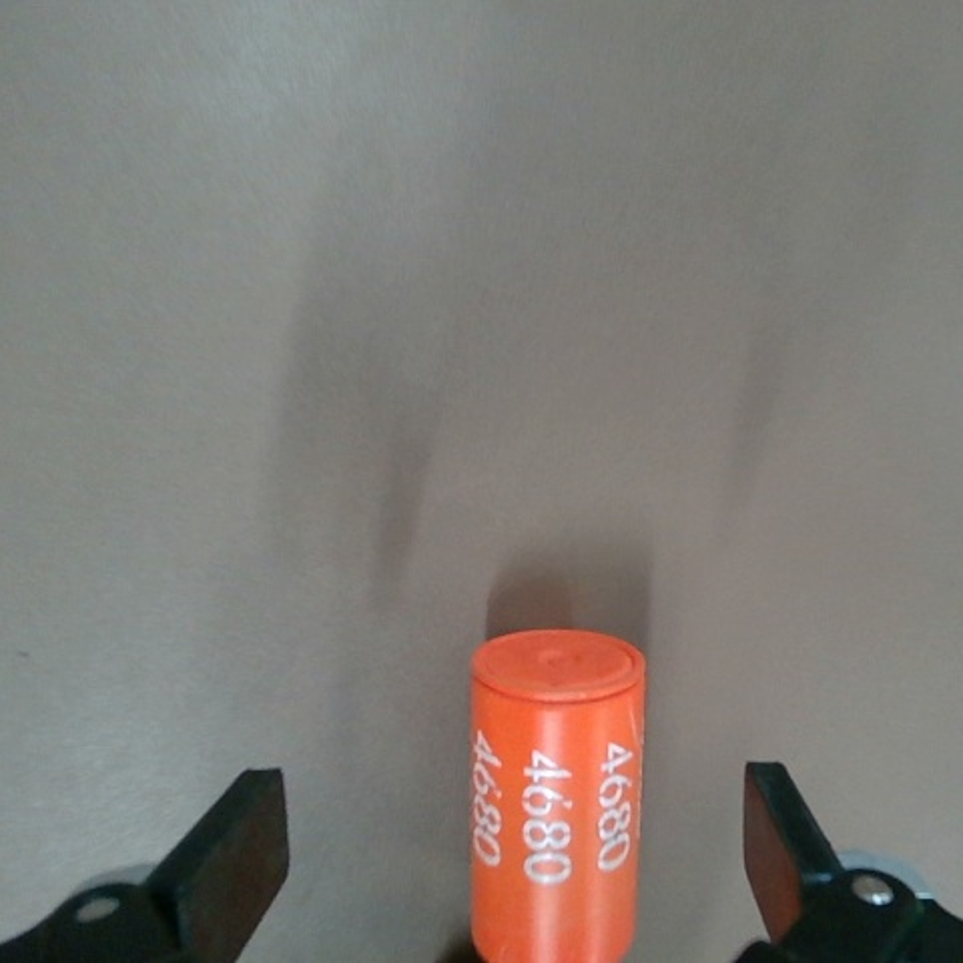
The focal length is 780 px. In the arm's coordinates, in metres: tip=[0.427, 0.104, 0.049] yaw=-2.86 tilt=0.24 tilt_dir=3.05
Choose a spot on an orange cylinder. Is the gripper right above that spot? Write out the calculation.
Orange cylinder: at (558, 693)
Where the gripper would land: (502, 727)
Error right in the image ≈ 0.014 m
Error up in the image ≈ 0.008 m
Image right, in the arm's axes = (cos(yaw), sin(yaw)) = (cos(-2.86), sin(-2.86)) = (-0.961, -0.278)
Image up, in the arm's axes = (-sin(yaw), cos(yaw)) = (0.278, -0.961)
Move = error right × image right + error up × image up = 0.014 × (-0.961, -0.278) + 0.008 × (0.278, -0.961) = (-0.011, -0.012) m
Goal = tip + move = (0.427, 0.104) + (-0.011, -0.012) = (0.416, 0.092) m
Length of the move = √((-0.011)² + (-0.012)²) = 0.016 m
Lined up (within 0.02 m)? 0.016 < 0.02, so yes
